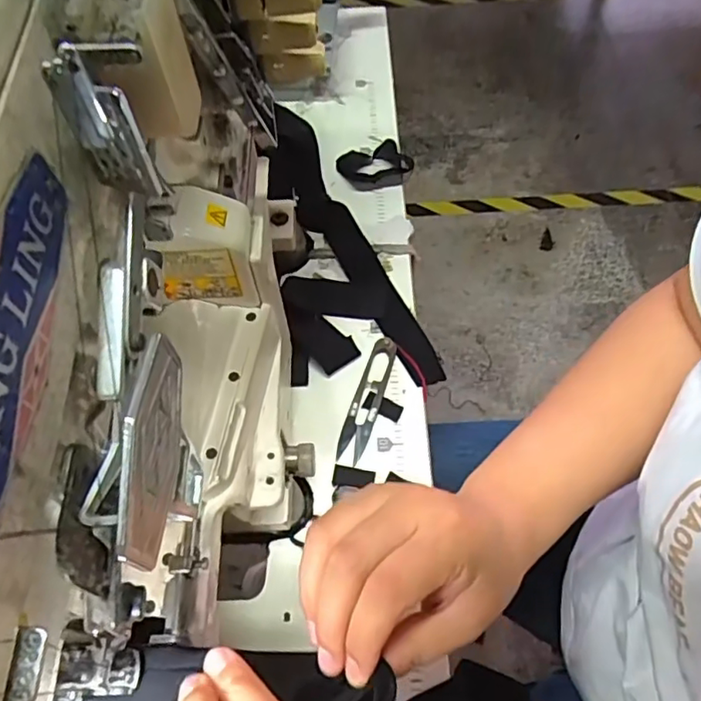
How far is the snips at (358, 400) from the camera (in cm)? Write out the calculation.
Opposite edges: (381, 337), (338, 461)
Real span ~ 9.8 cm
Span in the image = sqrt((381 - 338)**2 + (461 - 337)**2) = 131 px
Focal length ~ 600 px
Distance from the camera = focal length * real span / span in the image = 600 * 9.8 / 131 = 44.9 cm
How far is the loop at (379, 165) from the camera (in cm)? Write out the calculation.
Opposite edges: (343, 178), (410, 157)
Real span ~ 6.7 cm
Span in the image = sqrt((410 - 343)**2 + (178 - 157)**2) = 70 px
Distance from the camera = focal length * real span / span in the image = 600 * 6.7 / 70 = 57.4 cm
